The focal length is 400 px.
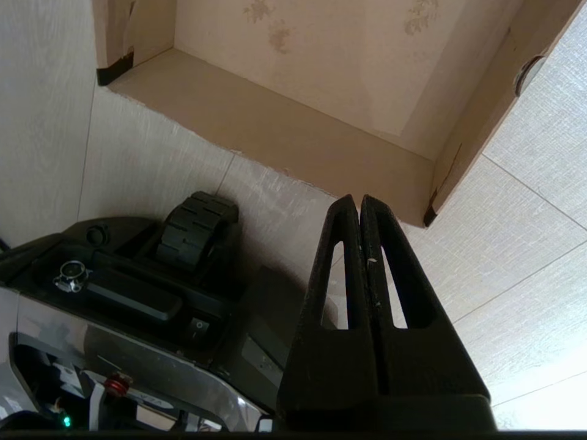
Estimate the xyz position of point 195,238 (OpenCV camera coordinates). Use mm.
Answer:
(-113, 22, 480)

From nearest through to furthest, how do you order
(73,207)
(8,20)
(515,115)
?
1. (515,115)
2. (8,20)
3. (73,207)

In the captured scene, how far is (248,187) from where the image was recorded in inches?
21.58

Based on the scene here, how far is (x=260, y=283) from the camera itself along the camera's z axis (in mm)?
528

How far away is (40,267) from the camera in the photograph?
1.373ft

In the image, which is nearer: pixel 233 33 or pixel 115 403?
pixel 233 33

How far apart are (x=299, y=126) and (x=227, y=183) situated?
182mm

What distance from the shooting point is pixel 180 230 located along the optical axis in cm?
48.3

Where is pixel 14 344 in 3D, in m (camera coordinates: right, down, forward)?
(-0.334, 0.150, 0.507)

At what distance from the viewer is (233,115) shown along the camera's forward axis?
39.4 cm

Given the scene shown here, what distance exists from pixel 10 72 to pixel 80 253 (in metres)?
0.306

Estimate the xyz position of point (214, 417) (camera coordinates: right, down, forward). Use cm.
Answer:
(-8.7, 22.1, 45.4)

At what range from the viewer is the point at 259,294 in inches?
20.10

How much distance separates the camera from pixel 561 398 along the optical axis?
0.602 m

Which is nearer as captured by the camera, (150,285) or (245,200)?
(150,285)

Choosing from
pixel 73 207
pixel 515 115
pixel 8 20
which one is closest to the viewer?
pixel 515 115

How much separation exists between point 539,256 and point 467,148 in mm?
240

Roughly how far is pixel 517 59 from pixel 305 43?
0.201 metres

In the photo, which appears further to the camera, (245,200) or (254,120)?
(245,200)

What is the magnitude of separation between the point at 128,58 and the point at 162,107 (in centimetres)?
6.1

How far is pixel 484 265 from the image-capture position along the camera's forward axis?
49.6 centimetres

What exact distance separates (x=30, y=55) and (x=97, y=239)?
28.2 centimetres

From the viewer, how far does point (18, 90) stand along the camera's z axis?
22.79 inches
